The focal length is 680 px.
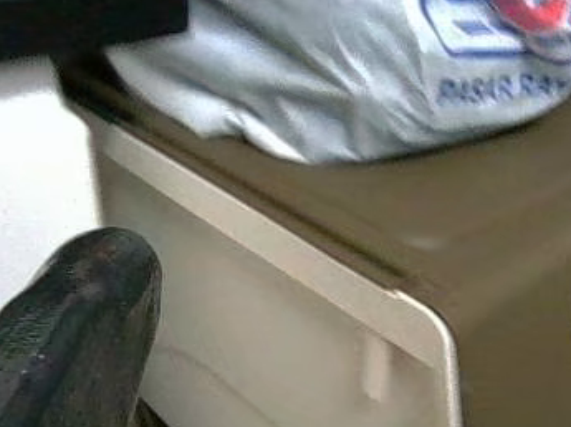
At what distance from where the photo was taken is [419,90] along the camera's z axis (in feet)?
1.223

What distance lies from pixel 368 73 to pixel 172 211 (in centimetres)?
13.2

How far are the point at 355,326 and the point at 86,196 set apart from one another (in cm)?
15.4

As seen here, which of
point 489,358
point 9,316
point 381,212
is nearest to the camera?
point 9,316

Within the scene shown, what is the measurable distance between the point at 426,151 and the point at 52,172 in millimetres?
215

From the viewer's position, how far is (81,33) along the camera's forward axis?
315mm

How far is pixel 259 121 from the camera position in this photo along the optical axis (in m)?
0.402

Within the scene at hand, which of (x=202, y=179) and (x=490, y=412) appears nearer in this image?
(x=490, y=412)

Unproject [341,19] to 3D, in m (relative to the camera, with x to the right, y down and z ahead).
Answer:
(0.030, -0.102, 0.360)

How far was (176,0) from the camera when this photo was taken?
1.088 ft

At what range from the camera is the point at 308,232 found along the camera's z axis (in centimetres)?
30.9

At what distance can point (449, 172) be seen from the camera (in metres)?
0.387

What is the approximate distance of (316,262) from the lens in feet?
0.970

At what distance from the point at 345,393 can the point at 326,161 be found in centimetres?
13.7

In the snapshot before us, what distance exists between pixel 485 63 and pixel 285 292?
185 millimetres

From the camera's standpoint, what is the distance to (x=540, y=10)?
1.283 feet

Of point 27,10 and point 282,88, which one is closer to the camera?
point 27,10

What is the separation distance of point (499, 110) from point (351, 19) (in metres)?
0.122

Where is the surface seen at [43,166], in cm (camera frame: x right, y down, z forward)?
(-11.4, -2.2, 32.9)

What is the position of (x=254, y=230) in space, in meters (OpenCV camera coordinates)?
(-0.015, 0.009, 0.327)

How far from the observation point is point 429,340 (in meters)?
0.257

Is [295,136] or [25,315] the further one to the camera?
[295,136]

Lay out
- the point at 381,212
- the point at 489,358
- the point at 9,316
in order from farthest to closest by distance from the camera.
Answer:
the point at 381,212
the point at 489,358
the point at 9,316
